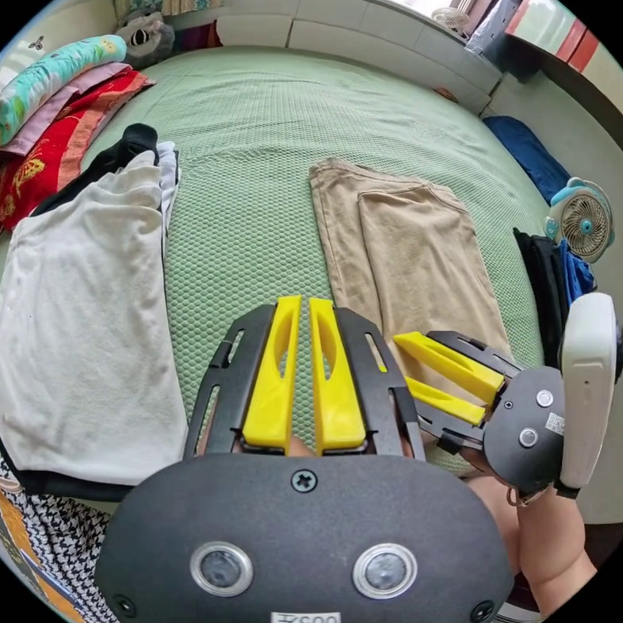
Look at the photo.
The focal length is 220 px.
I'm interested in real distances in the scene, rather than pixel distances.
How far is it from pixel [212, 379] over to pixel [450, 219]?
Estimated: 415 millimetres.
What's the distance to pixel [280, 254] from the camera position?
Depth: 262 millimetres.
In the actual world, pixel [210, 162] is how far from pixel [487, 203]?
About 620 millimetres, straight-line.
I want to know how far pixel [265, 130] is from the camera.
332 millimetres or so.
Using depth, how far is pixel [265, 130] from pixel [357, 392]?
Around 459 millimetres.
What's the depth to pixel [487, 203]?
Maybe 420 millimetres.
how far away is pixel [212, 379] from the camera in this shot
Its depth is about 77 millimetres.
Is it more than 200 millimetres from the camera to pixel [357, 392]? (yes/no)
No
